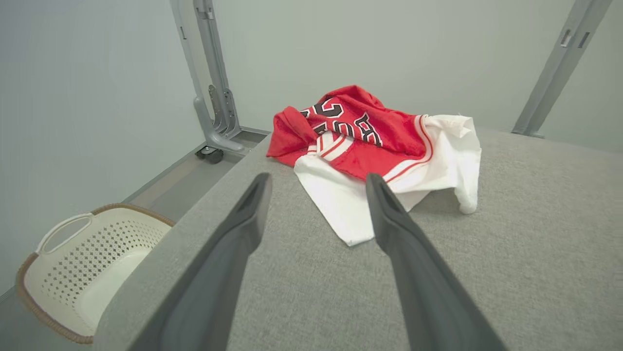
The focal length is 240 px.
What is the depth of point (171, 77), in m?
0.74
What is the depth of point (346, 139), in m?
0.31
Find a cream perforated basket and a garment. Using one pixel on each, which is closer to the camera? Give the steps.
Cream perforated basket: pixel (72, 276), depth ≈ 49.3 cm
Garment: pixel (418, 149), depth ≈ 29.5 cm
Comparison: 29.5 < 49.3
Answer: garment
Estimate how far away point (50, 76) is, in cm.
47.1
